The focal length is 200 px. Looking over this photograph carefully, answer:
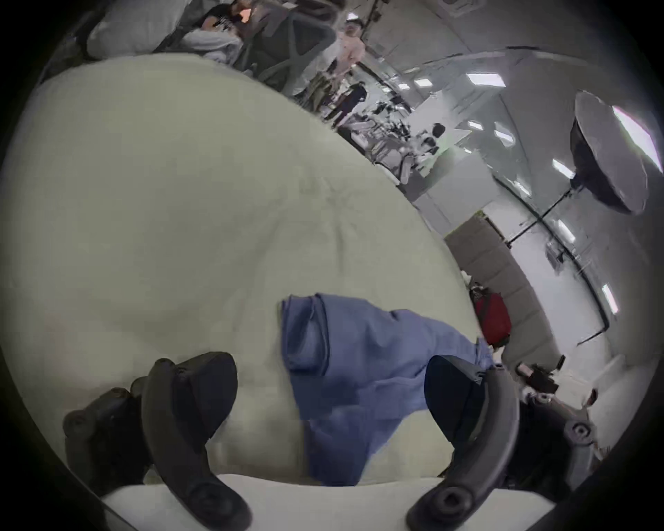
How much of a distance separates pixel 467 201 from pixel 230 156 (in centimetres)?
378.5

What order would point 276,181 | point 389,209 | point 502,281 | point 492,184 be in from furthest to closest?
point 492,184 → point 502,281 → point 389,209 → point 276,181

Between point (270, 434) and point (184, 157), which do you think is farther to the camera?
point (184, 157)

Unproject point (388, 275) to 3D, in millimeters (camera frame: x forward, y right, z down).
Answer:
(237, 69, 11)

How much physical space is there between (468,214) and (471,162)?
0.966 metres

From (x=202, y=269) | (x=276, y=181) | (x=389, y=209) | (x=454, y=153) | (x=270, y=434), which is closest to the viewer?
(x=270, y=434)

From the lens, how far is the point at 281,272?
0.424 ft

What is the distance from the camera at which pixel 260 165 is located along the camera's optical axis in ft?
0.594

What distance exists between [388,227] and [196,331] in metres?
0.326

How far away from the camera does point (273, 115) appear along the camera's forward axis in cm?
30.0

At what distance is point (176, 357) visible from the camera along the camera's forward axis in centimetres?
6.2

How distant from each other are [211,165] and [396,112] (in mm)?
3932

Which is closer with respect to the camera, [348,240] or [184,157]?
[184,157]

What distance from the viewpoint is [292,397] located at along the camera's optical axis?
0.292 ft

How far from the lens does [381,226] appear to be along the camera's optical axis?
1.031ft

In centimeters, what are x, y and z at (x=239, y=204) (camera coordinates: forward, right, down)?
(13.5, -7.1, -4.7)

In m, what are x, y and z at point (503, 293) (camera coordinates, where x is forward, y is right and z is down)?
(0.827, 0.959, 0.155)

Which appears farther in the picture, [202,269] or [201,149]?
[201,149]

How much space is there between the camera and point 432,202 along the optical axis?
3.019 metres

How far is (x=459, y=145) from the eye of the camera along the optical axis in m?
2.900

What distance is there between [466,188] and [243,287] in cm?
372.4

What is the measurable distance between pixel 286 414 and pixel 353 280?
12.5cm

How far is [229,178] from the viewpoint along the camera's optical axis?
0.141 metres
